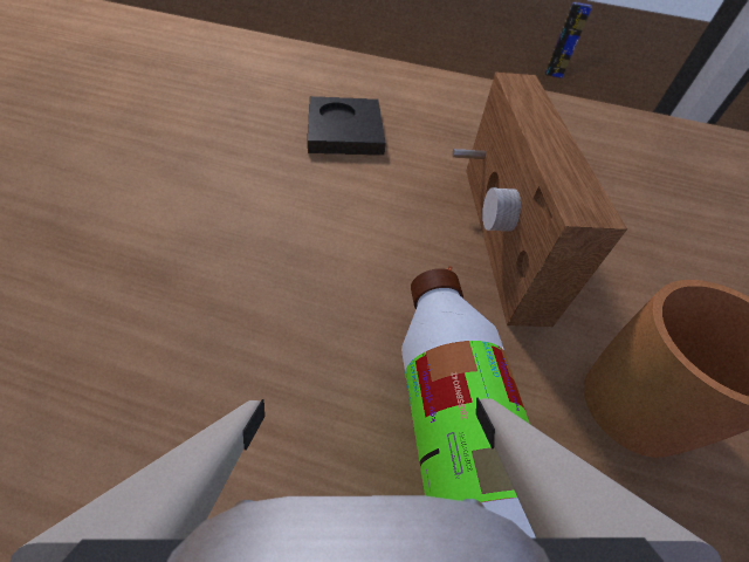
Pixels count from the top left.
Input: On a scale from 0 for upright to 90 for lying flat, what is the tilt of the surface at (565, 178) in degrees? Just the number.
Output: 90
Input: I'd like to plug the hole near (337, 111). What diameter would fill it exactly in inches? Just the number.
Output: 1.4
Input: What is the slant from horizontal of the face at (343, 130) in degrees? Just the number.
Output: 0
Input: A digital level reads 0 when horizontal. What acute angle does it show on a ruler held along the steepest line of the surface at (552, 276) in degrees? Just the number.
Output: 90
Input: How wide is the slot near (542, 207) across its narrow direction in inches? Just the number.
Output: 0.4
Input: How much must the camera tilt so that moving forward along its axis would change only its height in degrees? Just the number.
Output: 40
